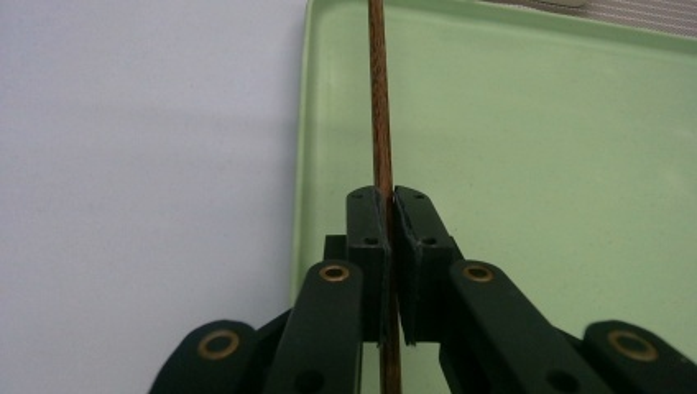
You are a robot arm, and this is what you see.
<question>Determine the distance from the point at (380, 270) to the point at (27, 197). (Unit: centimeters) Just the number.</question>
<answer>13.5</answer>
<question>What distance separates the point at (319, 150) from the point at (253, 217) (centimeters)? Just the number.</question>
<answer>4.3</answer>
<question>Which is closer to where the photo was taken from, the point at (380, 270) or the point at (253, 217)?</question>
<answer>point at (380, 270)</answer>
